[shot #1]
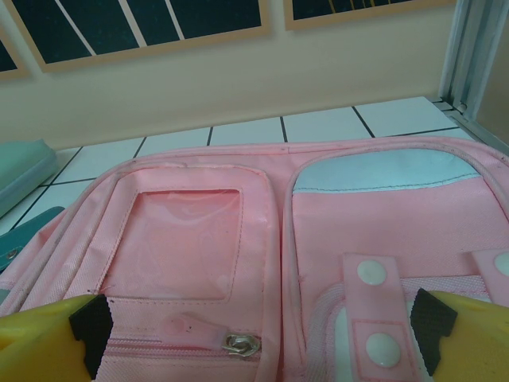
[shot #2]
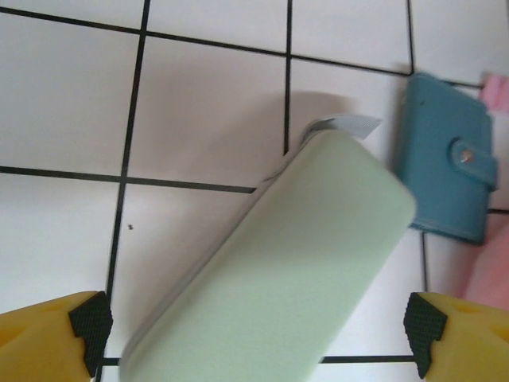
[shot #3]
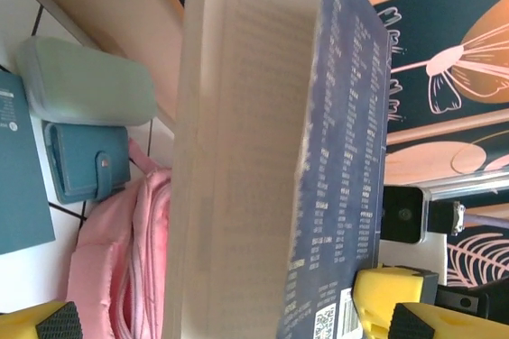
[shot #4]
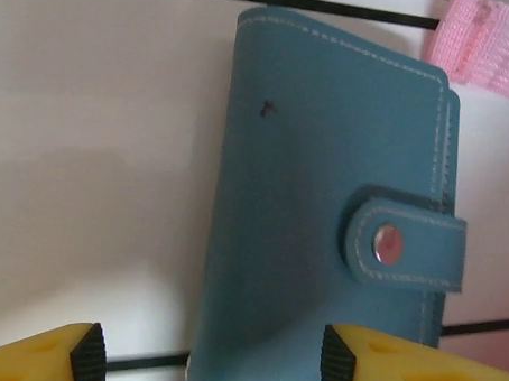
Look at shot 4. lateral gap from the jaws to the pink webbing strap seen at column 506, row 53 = right: 9.5 cm
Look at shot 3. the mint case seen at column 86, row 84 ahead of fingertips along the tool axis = 28.2 cm
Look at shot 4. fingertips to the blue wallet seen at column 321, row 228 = 3.9 cm
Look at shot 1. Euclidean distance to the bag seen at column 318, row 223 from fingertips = 9.6 cm
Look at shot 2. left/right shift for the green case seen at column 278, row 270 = right: 1.0 cm
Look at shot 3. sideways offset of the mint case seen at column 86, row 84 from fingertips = left: 14.0 cm
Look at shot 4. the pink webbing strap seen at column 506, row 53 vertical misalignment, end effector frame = up: 4.7 cm
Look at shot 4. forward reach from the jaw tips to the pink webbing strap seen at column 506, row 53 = 7.8 cm
